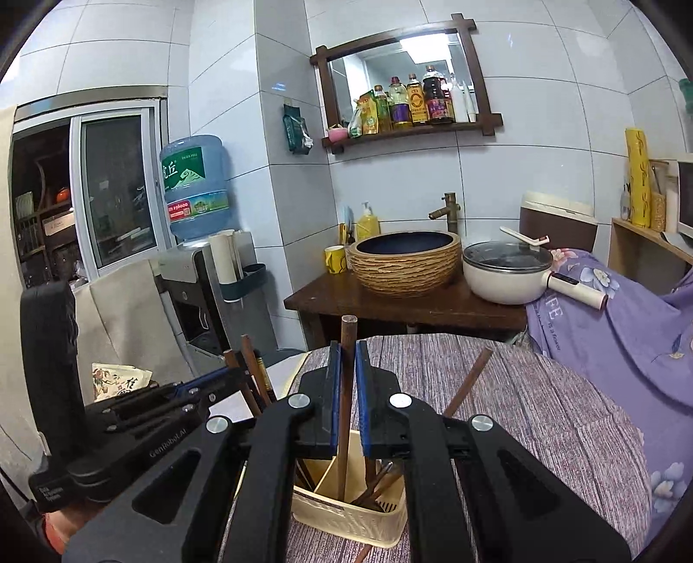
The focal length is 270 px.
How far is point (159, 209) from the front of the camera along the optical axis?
94.6cm

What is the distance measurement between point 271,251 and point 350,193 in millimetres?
465

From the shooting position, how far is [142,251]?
0.90 m

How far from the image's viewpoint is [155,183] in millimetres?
905

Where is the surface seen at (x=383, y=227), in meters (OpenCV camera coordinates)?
(0.164, -0.235, 1.174)

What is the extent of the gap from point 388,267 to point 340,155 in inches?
26.71

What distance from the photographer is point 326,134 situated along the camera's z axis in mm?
1113

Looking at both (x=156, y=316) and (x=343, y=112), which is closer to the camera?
(x=156, y=316)

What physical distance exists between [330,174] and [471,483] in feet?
4.18

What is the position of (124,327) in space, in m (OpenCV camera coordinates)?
(-0.893, 0.192, 0.788)

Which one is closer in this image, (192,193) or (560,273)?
(560,273)

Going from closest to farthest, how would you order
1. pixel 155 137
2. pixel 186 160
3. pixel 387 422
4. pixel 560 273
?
pixel 387 422 → pixel 560 273 → pixel 186 160 → pixel 155 137

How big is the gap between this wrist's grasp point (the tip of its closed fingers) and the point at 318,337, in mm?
865

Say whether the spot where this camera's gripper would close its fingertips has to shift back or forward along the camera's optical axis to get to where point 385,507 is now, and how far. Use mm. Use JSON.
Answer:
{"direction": "forward", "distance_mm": 70}

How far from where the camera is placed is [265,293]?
1.08m

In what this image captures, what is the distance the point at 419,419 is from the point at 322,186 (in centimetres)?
116.8

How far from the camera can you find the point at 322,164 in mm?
1132

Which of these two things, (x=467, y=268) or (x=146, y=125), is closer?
(x=467, y=268)

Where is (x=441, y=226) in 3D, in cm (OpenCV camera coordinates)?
(39.5, -22.3, 105.2)

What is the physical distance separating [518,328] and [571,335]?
156mm

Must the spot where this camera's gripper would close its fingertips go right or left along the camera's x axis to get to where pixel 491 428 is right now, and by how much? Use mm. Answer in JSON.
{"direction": "right", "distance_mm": 43}

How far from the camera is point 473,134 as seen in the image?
849mm

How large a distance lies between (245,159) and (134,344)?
0.88m

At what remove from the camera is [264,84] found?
768 mm

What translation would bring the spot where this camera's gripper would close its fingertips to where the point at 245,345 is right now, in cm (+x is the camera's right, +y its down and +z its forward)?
(-9.3, 2.3, 9.6)

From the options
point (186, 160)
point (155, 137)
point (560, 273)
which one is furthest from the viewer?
point (155, 137)

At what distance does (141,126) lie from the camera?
2.530 ft
